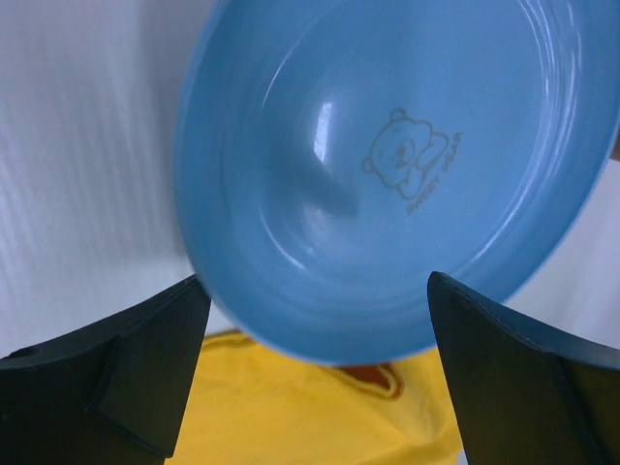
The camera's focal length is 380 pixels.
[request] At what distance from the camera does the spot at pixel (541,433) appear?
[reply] 7.2 cm
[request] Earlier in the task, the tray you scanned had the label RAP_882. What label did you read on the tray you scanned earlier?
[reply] RAP_882
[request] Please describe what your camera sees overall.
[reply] A blue plate with a cartoon bear printed on it fills much of the view, resting near two dark gripper fingers. Below it is a crumpled-looking yellow item with a reddish-brown patch, and the surface behind is pale and greyish.
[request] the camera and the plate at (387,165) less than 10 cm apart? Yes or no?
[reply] no
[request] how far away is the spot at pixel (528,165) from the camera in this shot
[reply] 19.1 cm
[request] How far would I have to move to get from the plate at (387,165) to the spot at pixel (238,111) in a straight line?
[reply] 6.8 cm
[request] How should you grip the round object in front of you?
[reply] Close the jaws gently on its rim and keep it level while lifting.
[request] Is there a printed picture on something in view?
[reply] Yes, there is.
